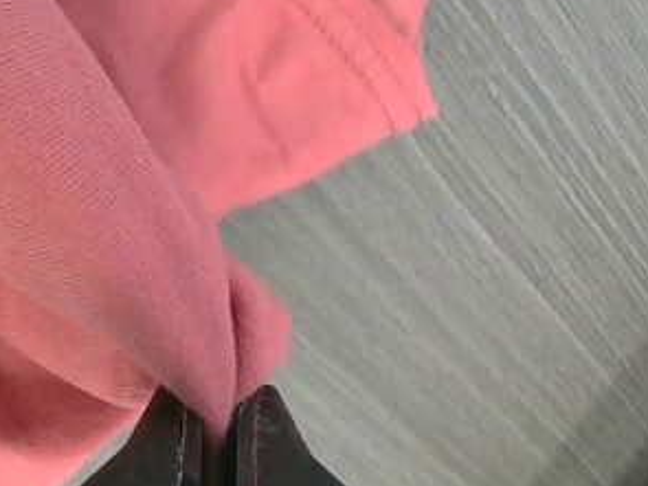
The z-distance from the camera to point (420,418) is 31.0 centimeters.
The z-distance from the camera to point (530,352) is 32.6 centimeters.
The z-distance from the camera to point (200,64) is 23.6 centimeters.
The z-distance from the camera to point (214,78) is 23.8 centimeters.
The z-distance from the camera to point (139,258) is 13.3 centimeters.
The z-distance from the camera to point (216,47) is 23.7 centimeters.
